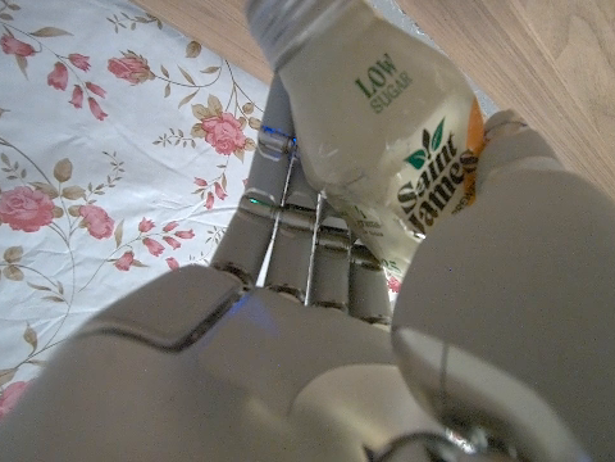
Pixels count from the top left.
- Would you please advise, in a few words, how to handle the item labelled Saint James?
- Grip gently, avoid squeezing it
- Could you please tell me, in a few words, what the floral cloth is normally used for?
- Covering a table
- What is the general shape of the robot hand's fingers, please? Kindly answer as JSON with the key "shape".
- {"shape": "long and segmented"}
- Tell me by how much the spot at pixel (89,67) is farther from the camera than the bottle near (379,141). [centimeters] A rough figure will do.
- 29 centimetres
